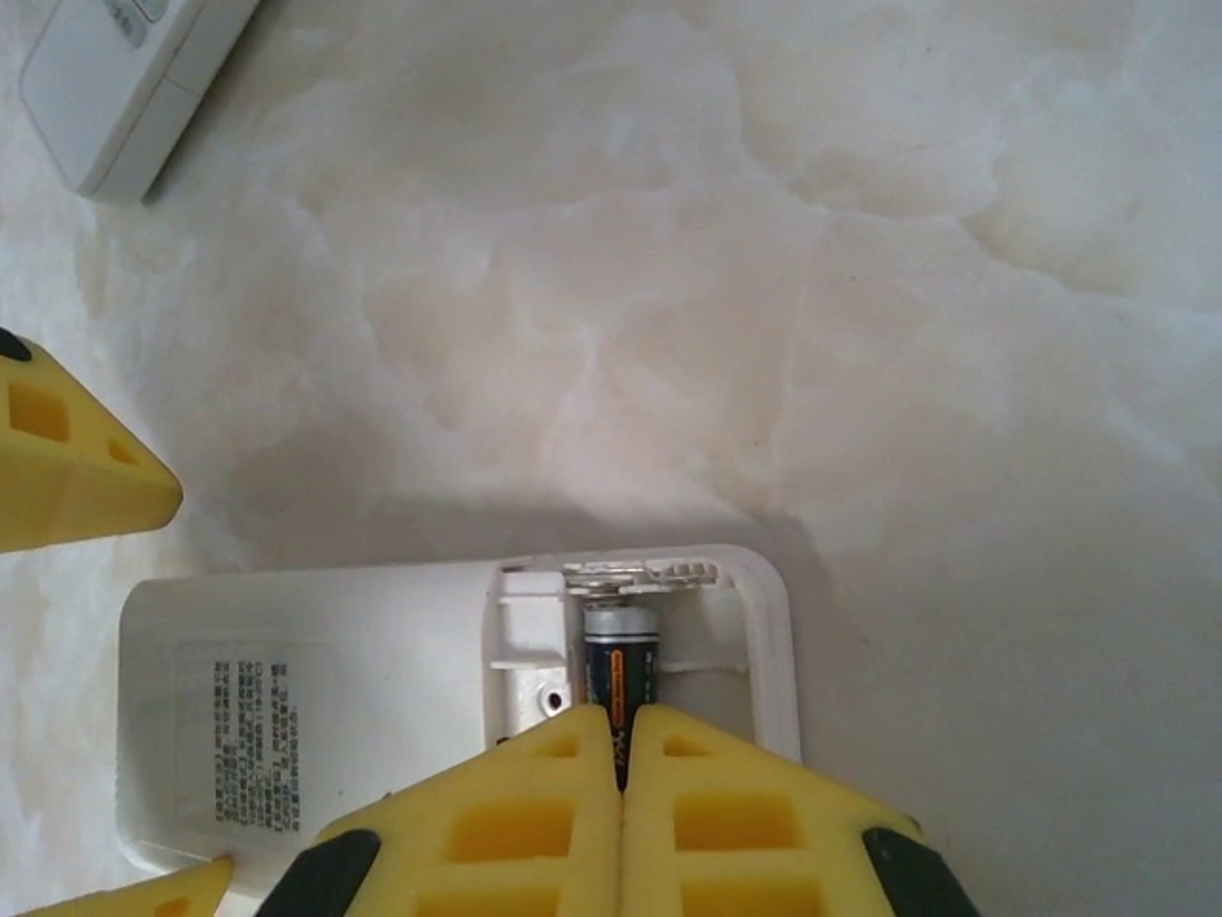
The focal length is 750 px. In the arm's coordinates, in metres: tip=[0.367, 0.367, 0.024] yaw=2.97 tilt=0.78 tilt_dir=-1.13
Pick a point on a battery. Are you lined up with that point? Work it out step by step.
Battery: pixel (621, 631)
Where the gripper would land if lowered straight down: (660, 734)
Offset right in the picture ≈ 0.000 m
Offset up in the picture ≈ 0.015 m
Picture right, in the arm's axes = (cos(yaw), sin(yaw)) = (cos(2.97), sin(2.97)) = (-0.985, 0.171)
Picture up, in the arm's axes = (-sin(yaw), cos(yaw)) = (-0.171, -0.985)
Move = offset right · picture right + offset up · picture up = 0.000 · (-0.985, 0.171) + 0.015 · (-0.171, -0.985) = (-0.003, -0.015) m
Target = tip + move = (0.367, 0.367) + (-0.003, -0.015) = (0.364, 0.352) m
Distance to move = √((-0.003)² + (-0.015)²) = 0.015 m
Lined up (within 0.02 m)? 0.015 < 0.02, so yes
